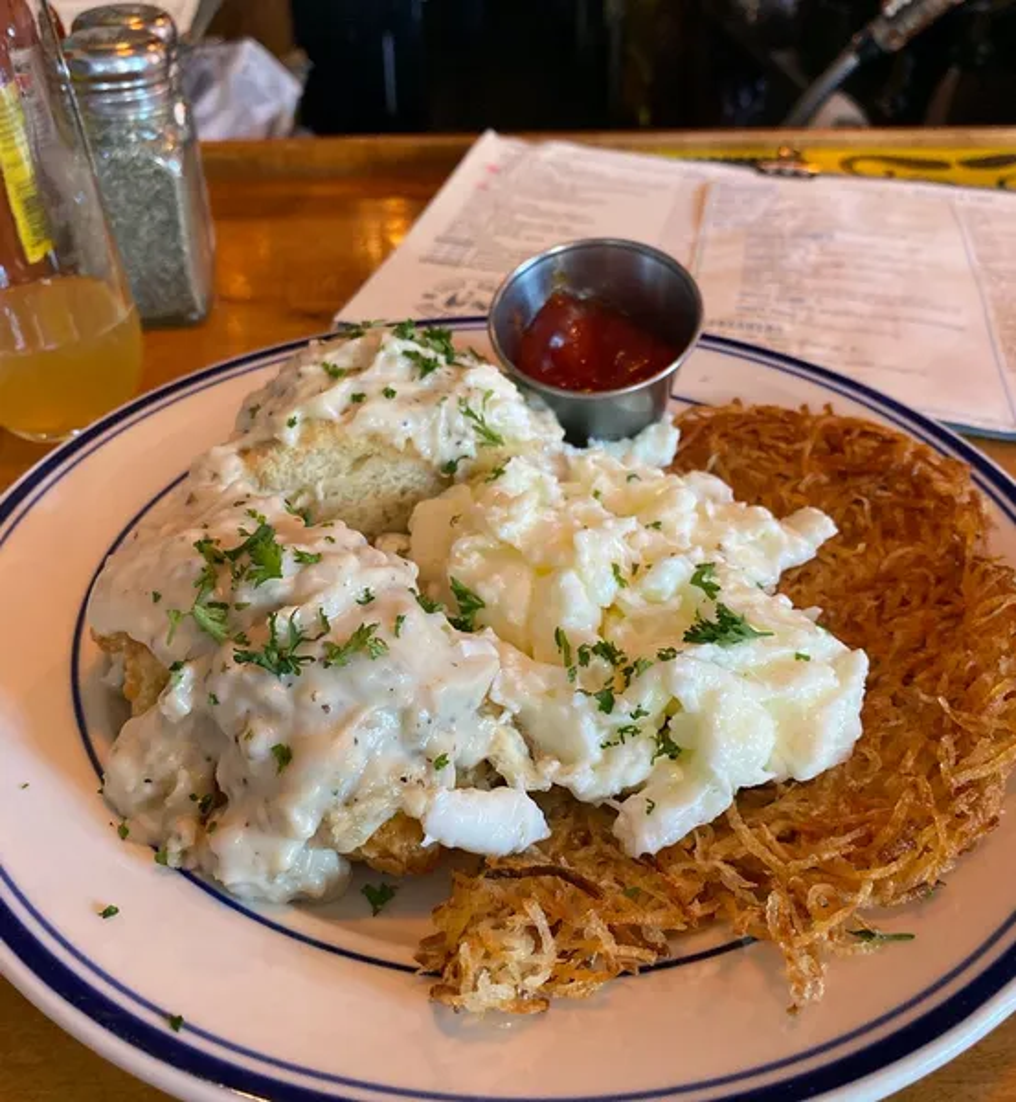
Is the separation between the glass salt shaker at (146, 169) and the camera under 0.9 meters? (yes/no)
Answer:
Yes
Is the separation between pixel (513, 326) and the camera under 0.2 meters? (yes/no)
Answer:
No
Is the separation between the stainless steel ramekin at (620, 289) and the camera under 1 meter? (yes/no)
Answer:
Yes
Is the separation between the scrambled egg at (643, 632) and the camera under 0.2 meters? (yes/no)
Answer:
No
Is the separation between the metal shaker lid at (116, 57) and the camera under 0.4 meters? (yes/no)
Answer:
No
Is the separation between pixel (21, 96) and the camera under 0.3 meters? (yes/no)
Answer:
No
